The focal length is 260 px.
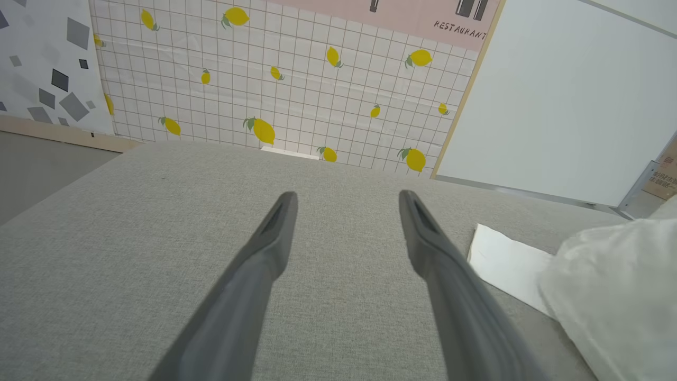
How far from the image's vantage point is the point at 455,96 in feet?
2.94

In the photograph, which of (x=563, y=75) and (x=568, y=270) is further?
(x=563, y=75)

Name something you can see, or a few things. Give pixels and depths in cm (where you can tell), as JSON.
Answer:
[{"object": "lemon-patterned tiled wall", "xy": [291, 79], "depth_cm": 87.5}, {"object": "shirt", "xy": [608, 275]}]

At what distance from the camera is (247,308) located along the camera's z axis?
67 millimetres

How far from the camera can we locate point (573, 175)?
1.22 m

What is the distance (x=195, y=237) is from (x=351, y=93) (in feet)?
2.48

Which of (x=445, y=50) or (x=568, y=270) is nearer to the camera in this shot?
(x=568, y=270)

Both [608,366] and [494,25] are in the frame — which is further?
[494,25]

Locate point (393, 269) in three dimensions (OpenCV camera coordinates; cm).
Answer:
(6.0, 9.2, 26.9)

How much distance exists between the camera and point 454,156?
1.18 meters

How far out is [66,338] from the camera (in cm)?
16.8

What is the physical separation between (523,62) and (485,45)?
294 millimetres

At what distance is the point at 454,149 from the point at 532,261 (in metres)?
0.92

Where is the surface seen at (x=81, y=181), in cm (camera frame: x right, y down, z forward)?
(-33.3, 0.1, 32.5)

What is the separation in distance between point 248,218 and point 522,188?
138.7 cm

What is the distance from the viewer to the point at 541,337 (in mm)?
231

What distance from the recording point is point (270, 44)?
82.4 cm

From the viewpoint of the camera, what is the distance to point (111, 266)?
0.22m
